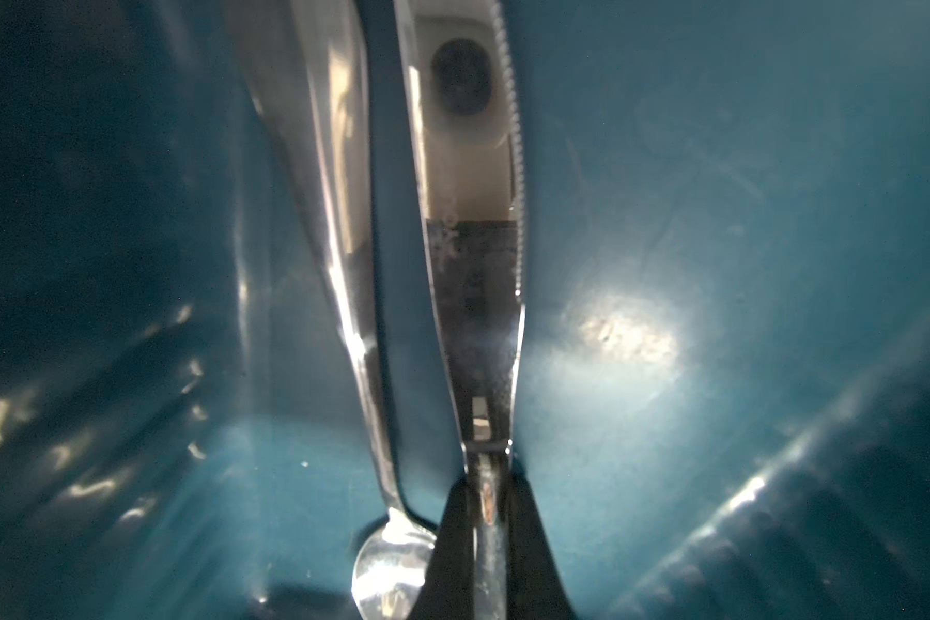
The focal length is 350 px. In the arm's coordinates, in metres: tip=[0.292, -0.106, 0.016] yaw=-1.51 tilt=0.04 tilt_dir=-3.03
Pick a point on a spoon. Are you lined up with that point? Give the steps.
Spoon: pixel (393, 563)
Going straight down, the gripper lands at: (478, 487)
Error right in the picture ≈ -0.027 m
Error up in the picture ≈ -0.029 m
Picture right, in the arm's axes = (cos(yaw), sin(yaw)) = (cos(-1.51), sin(-1.51)) = (0.061, -0.998)
Picture up, in the arm's axes = (-sin(yaw), cos(yaw)) = (0.998, 0.061)
Move = error right × picture right + error up × picture up = -0.027 × (0.061, -0.998) + (-0.029) × (0.998, 0.061) = (-0.031, 0.025) m
Target = tip + move = (0.292, -0.106) + (-0.031, 0.025) = (0.261, -0.081) m
Length of the move = √((-0.031)² + 0.025²) = 0.040 m
Lined up (within 0.02 m)? 0.040 ≥ 0.02, so no
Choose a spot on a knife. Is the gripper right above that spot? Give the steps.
Knife: pixel (474, 269)
Going straight down, the gripper lands at: (478, 487)
Error right in the picture ≈ -0.001 m
Error up in the picture ≈ 0.065 m
Picture right, in the arm's axes = (cos(yaw), sin(yaw)) = (cos(-1.51), sin(-1.51)) = (0.061, -0.998)
Picture up, in the arm's axes = (-sin(yaw), cos(yaw)) = (0.998, 0.061)
Move = error right × picture right + error up × picture up = -0.001 × (0.061, -0.998) + 0.065 × (0.998, 0.061) = (0.065, 0.005) m
Target = tip + move = (0.292, -0.106) + (0.065, 0.005) = (0.357, -0.101) m
Length of the move = √(0.065² + 0.005²) = 0.065 m
Lined up (within 0.02 m)? 0.065 ≥ 0.02, so no
